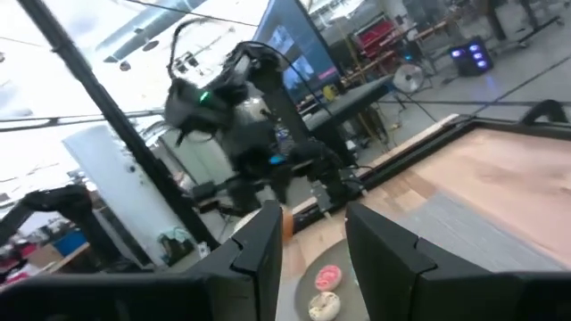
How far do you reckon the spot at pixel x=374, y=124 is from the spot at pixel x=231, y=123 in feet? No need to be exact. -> 5
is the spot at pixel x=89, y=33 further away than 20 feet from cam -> No
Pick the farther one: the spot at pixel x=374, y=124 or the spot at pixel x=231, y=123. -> spot at pixel x=374, y=124
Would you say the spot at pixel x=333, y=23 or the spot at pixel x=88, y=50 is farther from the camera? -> spot at pixel x=333, y=23
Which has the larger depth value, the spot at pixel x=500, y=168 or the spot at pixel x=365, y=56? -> spot at pixel x=365, y=56
